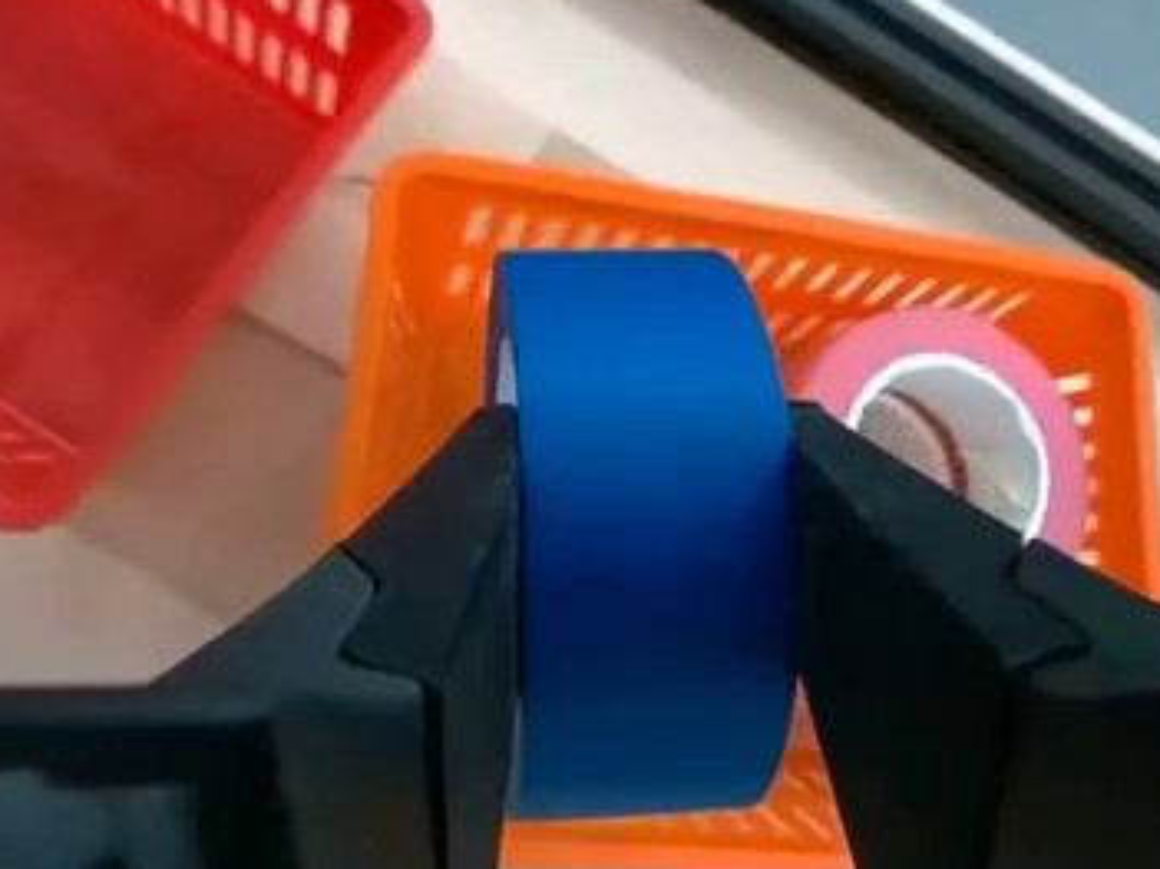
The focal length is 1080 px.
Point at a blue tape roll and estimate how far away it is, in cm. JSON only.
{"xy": [632, 365], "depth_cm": 9.8}
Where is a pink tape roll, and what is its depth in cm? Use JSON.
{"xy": [920, 375], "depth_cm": 19.8}
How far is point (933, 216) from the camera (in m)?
0.277
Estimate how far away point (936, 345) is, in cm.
19.7
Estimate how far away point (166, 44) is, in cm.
24.3
